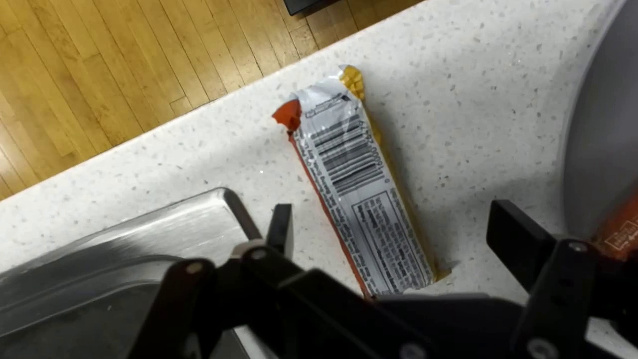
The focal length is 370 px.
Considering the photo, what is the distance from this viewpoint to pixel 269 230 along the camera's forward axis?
0.436 feet

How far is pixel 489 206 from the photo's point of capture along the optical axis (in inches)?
7.51

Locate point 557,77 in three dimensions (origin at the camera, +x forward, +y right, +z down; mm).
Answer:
(171, 110, -48)

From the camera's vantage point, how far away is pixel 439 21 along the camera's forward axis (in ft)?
0.56

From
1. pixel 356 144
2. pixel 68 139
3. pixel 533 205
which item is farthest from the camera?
pixel 68 139

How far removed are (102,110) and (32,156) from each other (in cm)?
29.6

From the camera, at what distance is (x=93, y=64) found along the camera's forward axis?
1070 mm

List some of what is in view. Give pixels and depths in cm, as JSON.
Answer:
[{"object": "stainless steel sink", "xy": [175, 219], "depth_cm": 21.0}, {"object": "pale speckled worktop", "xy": [463, 124], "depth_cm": 18.0}, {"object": "round grey plate", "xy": [608, 129], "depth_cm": 17.0}]

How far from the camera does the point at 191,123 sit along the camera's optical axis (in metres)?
0.20

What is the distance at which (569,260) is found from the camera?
0.11 meters

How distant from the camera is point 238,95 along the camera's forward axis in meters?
0.19

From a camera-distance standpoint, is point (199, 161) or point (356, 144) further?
point (199, 161)

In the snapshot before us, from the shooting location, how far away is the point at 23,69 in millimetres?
1096

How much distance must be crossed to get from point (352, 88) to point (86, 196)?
17.0cm

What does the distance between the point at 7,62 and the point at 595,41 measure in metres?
1.45

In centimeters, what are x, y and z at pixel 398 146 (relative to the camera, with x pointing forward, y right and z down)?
(18.7, 3.9, -1.7)

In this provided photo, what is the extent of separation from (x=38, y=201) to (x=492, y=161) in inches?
10.35

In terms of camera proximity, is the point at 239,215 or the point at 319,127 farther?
the point at 239,215
